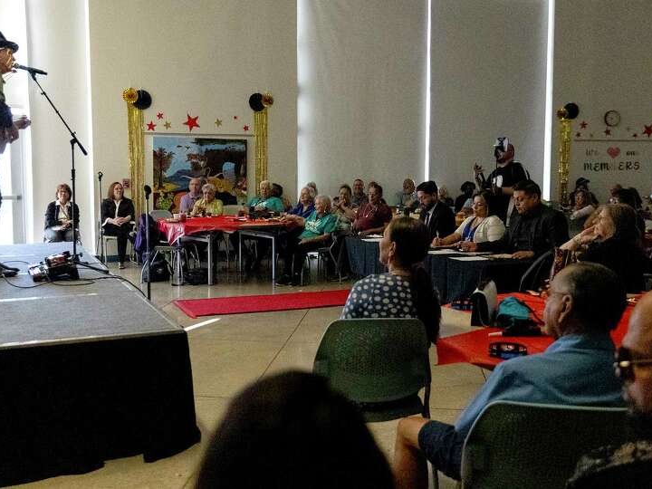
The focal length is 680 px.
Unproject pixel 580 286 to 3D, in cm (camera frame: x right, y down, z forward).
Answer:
(76, 13, 204)

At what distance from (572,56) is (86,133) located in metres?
9.21

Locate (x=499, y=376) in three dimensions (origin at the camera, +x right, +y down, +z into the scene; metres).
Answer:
(0.49, 0.38, 1.94)

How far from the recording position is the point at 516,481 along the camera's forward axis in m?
1.75

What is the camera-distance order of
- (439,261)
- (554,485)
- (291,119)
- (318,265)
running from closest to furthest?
(554,485) → (439,261) → (318,265) → (291,119)

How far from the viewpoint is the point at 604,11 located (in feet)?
43.9

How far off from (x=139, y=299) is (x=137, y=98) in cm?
762

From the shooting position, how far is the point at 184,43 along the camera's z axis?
1102 centimetres

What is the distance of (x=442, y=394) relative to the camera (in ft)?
13.9

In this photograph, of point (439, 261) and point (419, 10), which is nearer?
point (439, 261)

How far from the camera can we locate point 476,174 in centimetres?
1131

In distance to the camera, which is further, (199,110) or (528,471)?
(199,110)

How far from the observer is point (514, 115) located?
13196mm

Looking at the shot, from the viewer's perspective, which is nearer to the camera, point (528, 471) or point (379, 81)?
point (528, 471)

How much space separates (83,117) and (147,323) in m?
8.44

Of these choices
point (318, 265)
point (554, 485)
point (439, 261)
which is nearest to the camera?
point (554, 485)

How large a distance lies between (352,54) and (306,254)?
4.69 m

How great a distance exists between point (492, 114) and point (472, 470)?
12.0m

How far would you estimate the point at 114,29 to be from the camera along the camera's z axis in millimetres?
10616

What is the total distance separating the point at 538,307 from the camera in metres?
3.34

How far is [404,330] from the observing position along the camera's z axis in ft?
8.46

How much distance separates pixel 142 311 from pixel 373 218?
229 inches

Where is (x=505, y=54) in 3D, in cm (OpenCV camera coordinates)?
(345, -365, 1307)
